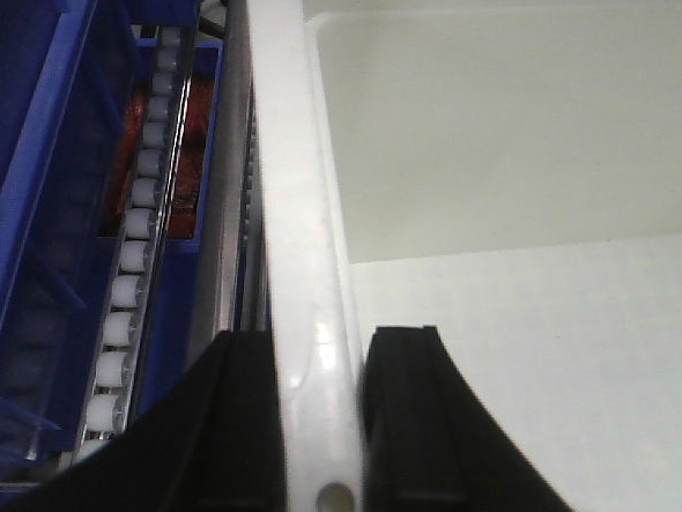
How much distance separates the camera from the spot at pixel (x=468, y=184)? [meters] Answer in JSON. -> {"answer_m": 0.263}
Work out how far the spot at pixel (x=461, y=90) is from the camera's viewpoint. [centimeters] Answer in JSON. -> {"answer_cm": 19.3}
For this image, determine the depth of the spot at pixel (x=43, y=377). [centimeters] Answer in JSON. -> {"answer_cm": 42.2}
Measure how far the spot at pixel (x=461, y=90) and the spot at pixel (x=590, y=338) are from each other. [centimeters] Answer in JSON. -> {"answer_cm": 19.7}
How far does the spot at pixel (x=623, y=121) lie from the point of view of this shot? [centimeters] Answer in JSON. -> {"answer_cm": 24.4}
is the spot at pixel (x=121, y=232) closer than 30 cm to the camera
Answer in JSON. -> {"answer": false}
